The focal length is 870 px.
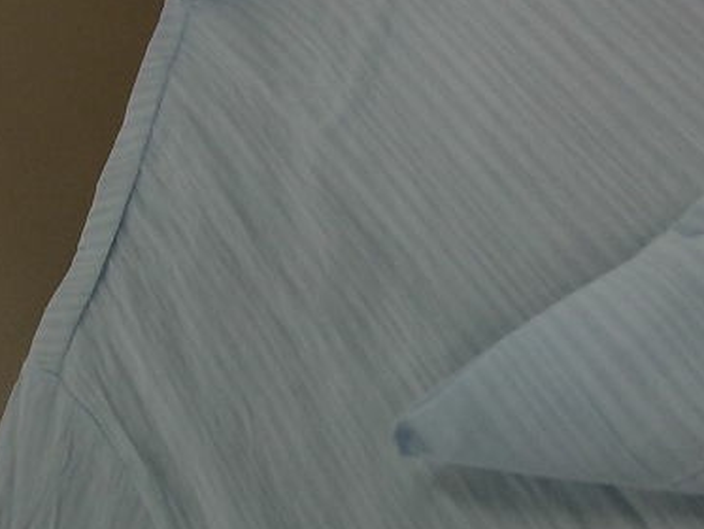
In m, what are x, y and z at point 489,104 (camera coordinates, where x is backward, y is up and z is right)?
(-0.249, 0.044, 0.038)

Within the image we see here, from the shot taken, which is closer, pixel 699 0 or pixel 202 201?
pixel 699 0

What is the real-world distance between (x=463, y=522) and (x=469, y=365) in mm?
45

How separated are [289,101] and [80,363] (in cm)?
11.4

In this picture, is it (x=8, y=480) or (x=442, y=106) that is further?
(x=8, y=480)

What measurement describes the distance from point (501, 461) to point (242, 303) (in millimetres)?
97

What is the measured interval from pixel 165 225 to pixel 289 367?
6.8cm

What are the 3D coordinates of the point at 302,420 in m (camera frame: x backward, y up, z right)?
(-0.256, -0.046, -0.014)

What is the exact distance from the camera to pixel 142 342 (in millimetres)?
283

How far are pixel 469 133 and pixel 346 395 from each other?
0.082 metres

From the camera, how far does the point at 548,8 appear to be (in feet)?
0.812

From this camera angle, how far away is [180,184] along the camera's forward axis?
289 mm

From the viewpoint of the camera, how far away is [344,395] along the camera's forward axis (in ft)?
0.825

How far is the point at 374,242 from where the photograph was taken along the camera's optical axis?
25.6 cm

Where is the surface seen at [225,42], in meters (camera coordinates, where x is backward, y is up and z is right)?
(-0.290, 0.074, -0.042)

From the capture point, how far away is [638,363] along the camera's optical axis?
20.6 cm

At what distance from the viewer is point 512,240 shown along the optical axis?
0.240m

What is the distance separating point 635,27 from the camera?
0.237m

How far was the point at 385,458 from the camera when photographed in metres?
0.243

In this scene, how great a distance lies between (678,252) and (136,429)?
17.0cm

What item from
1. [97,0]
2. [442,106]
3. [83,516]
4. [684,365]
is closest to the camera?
[684,365]

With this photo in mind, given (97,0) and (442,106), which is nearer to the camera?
(442,106)

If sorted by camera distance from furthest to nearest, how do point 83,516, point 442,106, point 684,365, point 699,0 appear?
point 83,516 → point 442,106 → point 699,0 → point 684,365
